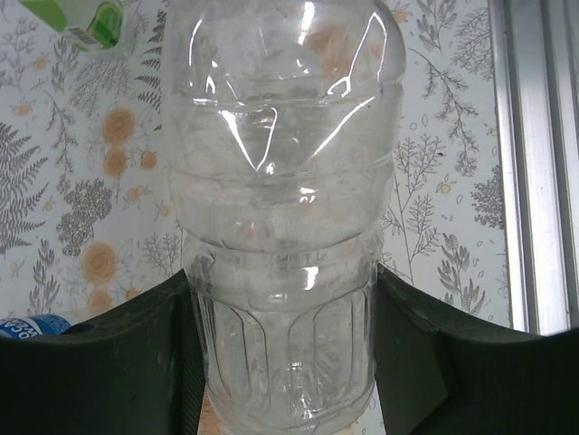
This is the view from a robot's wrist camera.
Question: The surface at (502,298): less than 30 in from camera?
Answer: yep

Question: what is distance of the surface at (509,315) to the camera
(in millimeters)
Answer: 280 mm

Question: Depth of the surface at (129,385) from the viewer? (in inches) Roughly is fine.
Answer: 3 in

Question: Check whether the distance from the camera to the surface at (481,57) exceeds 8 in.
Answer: yep

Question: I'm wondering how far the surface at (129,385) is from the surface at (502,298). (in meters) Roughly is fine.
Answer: 0.30 m

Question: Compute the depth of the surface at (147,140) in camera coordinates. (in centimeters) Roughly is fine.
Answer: 37 cm

